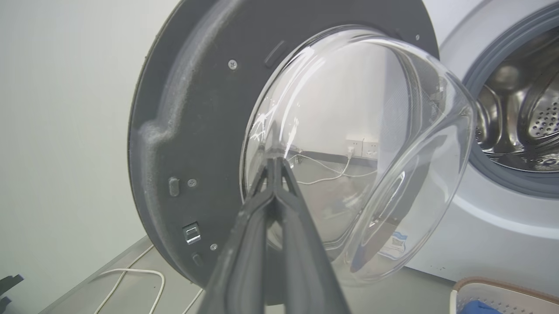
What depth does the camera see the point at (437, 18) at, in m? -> 0.352m
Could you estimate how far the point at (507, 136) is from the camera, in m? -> 0.393m
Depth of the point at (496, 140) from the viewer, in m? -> 0.399m
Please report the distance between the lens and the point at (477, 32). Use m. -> 0.348m
